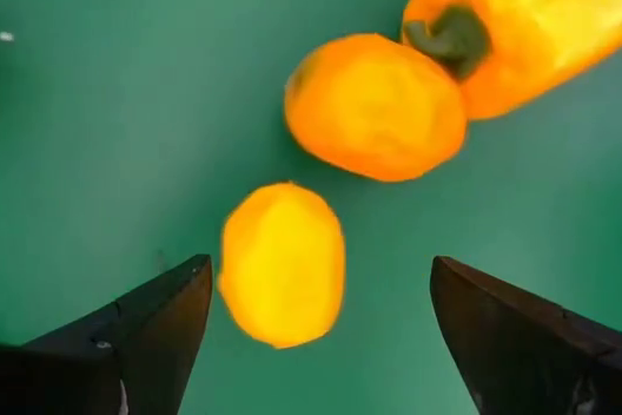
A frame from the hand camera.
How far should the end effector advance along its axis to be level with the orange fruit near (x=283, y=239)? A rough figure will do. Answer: About 3 cm
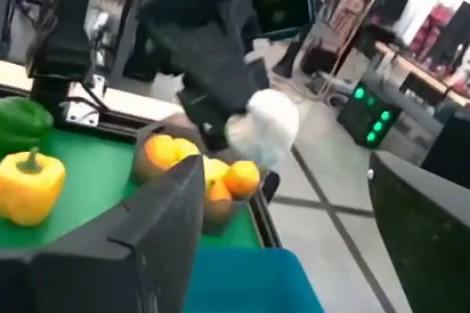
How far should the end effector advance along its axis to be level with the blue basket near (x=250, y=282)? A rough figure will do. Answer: About 28 cm
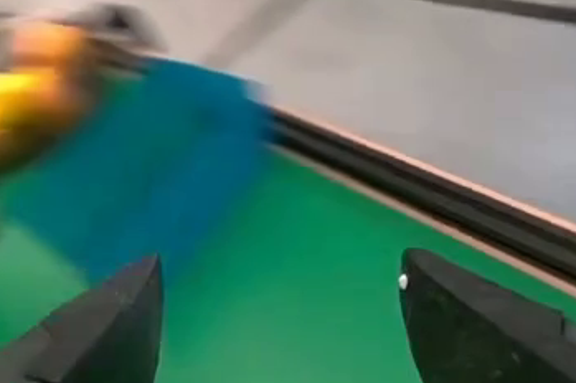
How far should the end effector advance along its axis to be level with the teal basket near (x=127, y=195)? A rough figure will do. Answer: About 34 cm
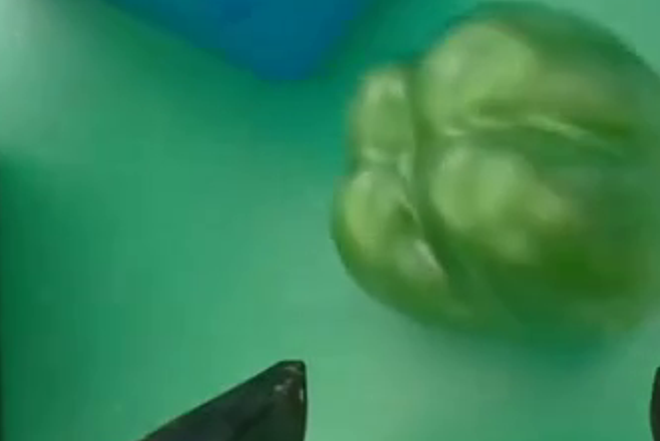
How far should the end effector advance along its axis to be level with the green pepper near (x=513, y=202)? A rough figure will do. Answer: About 3 cm
